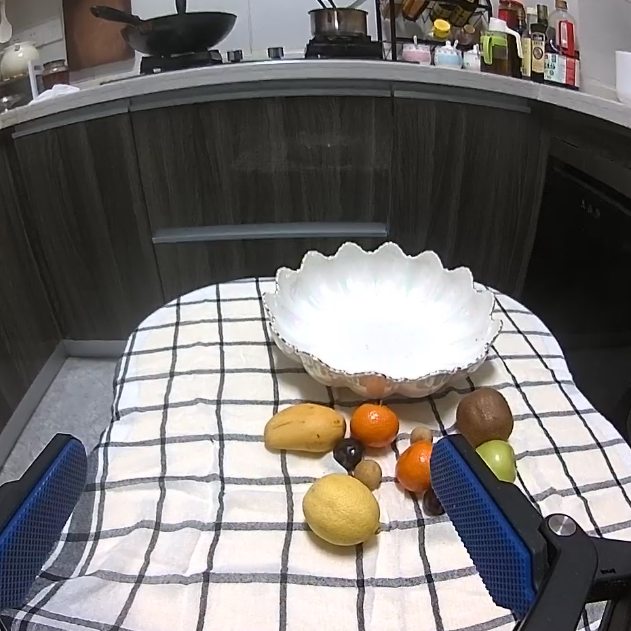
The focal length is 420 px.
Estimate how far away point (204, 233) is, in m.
1.023
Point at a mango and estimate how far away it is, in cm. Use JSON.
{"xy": [304, 428], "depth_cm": 37.6}
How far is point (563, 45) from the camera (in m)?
0.656
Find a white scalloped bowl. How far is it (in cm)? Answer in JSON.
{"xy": [382, 326], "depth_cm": 53.7}
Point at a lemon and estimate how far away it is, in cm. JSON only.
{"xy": [342, 508], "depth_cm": 28.0}
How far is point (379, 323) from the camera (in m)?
0.544
